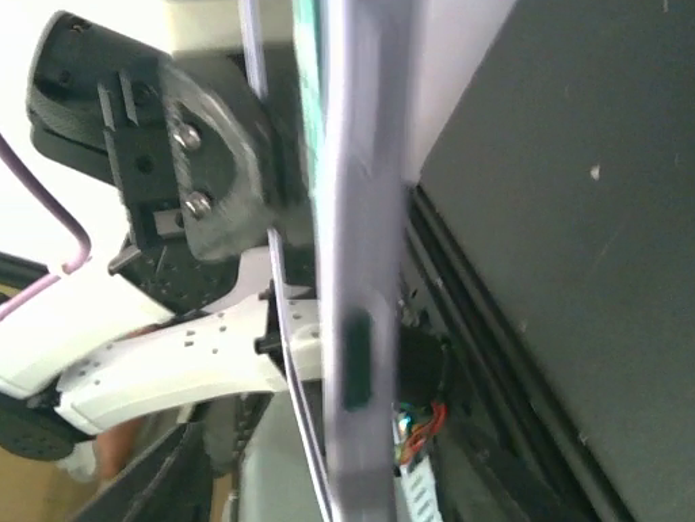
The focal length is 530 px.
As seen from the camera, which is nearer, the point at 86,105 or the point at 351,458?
the point at 351,458

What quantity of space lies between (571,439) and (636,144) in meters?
0.18

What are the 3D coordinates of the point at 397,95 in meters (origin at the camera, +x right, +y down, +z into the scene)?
(0.006, -0.019, 0.062)

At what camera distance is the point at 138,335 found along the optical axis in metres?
0.40

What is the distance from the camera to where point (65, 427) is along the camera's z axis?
1.324 feet

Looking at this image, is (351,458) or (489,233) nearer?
(351,458)

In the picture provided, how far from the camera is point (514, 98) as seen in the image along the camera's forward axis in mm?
484

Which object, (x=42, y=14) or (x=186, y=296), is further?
(x=42, y=14)

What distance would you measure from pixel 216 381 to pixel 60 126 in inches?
8.39

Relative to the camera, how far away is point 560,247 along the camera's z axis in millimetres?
371

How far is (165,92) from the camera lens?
0.531ft

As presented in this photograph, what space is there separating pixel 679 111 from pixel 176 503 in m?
0.35

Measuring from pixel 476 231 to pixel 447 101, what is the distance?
23.7 centimetres

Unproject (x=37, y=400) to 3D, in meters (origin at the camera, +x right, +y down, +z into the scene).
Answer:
(-0.238, 0.107, 0.387)

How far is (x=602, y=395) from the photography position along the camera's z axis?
303 mm

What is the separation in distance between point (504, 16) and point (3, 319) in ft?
1.75

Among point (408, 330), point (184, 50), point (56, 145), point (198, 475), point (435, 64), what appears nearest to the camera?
point (198, 475)

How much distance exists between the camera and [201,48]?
7.02 inches

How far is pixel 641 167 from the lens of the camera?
32.9 cm

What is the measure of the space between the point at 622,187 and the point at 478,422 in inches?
7.13

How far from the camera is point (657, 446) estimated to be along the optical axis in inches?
10.46

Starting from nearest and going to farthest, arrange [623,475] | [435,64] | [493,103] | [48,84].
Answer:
[48,84]
[623,475]
[493,103]
[435,64]

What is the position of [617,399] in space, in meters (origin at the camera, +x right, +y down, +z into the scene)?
(0.144, 0.074, 0.294)
